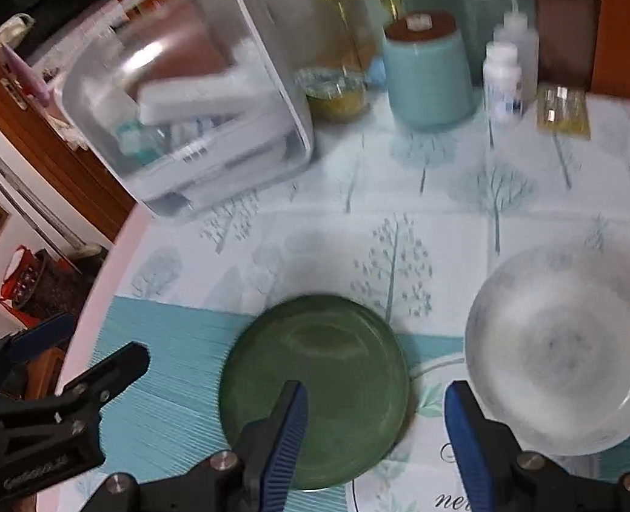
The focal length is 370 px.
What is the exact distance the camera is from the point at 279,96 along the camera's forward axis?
389mm

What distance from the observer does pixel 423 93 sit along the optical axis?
406 millimetres

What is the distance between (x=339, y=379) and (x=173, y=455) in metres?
0.199

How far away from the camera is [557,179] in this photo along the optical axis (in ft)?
1.117

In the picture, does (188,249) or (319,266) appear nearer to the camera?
(319,266)

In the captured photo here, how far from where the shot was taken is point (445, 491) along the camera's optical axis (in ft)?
0.744

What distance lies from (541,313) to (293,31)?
568 millimetres

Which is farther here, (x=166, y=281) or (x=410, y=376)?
(x=166, y=281)

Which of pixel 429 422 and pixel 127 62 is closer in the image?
pixel 429 422

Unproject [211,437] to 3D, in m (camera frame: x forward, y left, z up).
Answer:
(0.322, 0.107, -0.172)

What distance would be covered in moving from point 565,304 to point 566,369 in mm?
62

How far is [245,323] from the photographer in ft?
1.245

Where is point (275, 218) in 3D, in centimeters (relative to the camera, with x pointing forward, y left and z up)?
(45.0, 4.9, 4.6)

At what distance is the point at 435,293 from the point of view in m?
0.322

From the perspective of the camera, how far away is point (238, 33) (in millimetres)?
358

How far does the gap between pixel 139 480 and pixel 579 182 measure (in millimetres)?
592

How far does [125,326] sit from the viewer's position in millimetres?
453

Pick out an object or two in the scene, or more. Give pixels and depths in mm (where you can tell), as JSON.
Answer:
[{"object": "pale tree-print cloth", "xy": [550, 185], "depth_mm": 340}, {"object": "white patterned shallow plate", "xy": [566, 349], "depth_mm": 247}, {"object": "brown lid", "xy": [419, 28], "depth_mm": 362}, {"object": "green plate", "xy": [314, 397]}]
